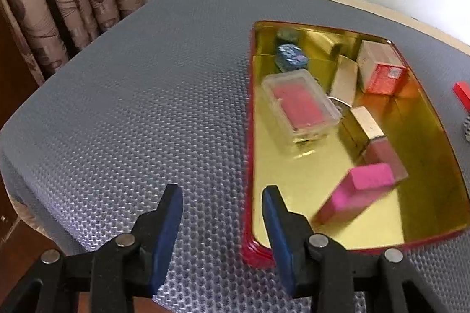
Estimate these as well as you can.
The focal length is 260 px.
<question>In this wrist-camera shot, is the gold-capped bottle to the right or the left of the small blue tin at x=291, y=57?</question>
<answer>right</answer>
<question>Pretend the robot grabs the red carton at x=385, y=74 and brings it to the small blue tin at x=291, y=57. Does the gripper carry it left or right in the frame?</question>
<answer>left</answer>
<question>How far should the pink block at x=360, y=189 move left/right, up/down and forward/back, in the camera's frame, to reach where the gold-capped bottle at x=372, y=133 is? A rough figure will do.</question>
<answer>54 millimeters to the right, 29 millimeters up, 69 millimeters forward</answer>
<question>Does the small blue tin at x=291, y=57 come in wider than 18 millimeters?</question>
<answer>yes</answer>
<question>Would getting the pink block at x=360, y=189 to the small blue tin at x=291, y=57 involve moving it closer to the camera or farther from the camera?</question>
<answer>farther</answer>
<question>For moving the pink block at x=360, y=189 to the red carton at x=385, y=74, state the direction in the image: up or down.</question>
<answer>up</answer>
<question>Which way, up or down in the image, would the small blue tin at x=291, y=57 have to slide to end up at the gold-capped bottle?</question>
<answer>down</answer>
